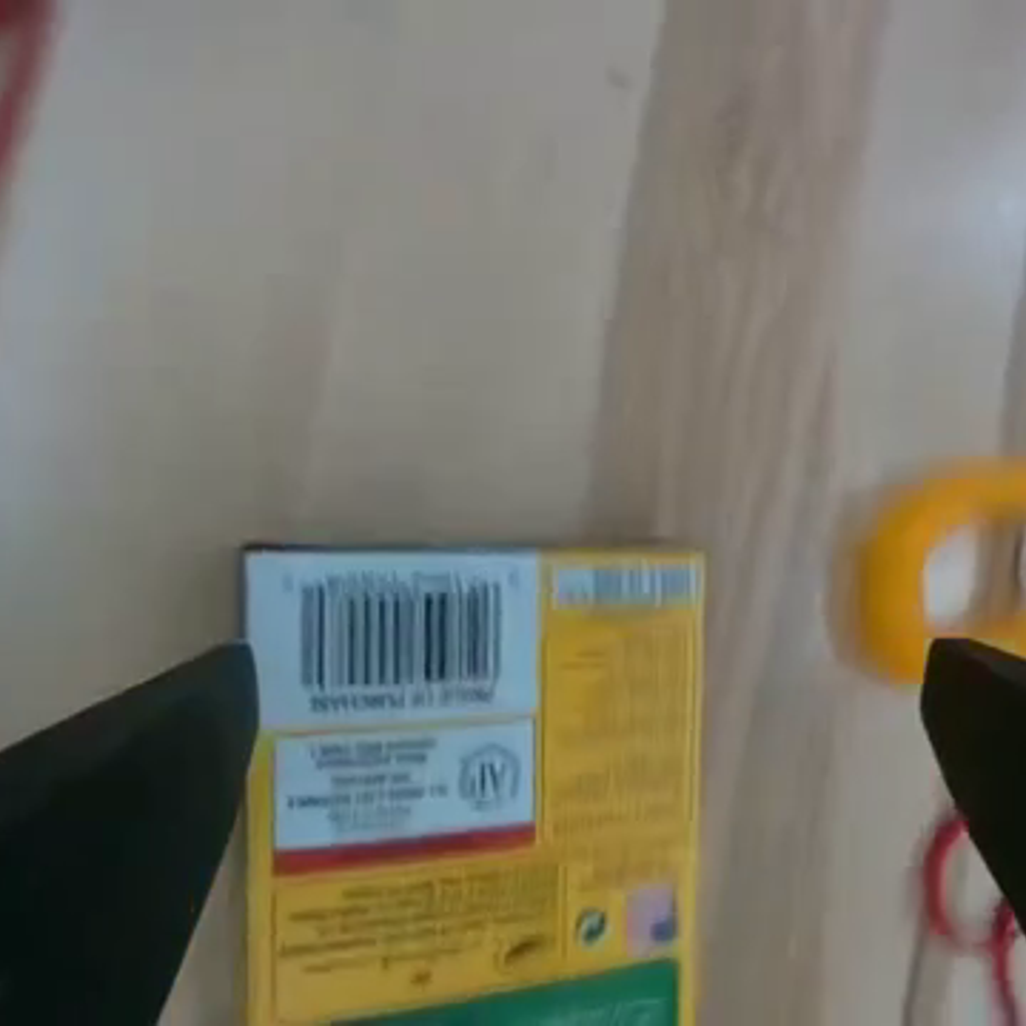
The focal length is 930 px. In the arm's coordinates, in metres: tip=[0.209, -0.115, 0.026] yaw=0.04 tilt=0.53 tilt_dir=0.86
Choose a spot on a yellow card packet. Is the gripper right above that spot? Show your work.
Yellow card packet: pixel (454, 799)
Going straight down, the gripper lands at: (521, 658)
Offset right in the picture ~ -0.010 m
Offset up in the picture ~ -0.020 m
Picture right, in the arm's axes = (cos(yaw), sin(yaw)) = (cos(0.04), sin(0.04)) = (0.999, 0.040)
Picture up, in the arm's axes = (-sin(yaw), cos(yaw)) = (-0.040, 0.999)
Move = offset right * picture right + offset up * picture up = -0.010 * (0.999, 0.040) + (-0.020) * (-0.040, 0.999) = (-0.009, -0.020) m
New position = tip + move = (0.209, -0.115) + (-0.009, -0.020) = (0.200, -0.135) m
Distance to move = sqrt((-0.009)**2 + (-0.020)**2) = 0.022 m
Lined up (within 0.02 m)? 0.022 >= 0.02, so no
